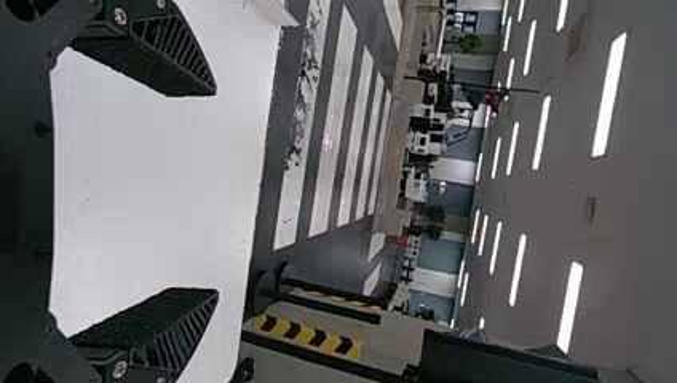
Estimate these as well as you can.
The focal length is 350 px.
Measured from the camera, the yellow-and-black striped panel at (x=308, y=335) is 2.40 m away.
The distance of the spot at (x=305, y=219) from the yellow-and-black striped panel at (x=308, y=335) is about 1.11 m.
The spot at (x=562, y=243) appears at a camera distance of 4.24 m.
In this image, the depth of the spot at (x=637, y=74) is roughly 3.14 m.
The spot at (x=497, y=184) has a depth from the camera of 9.51 m.
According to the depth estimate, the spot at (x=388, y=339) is 2.54 m from the camera.
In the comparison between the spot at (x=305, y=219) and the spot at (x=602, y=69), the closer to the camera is the spot at (x=305, y=219).
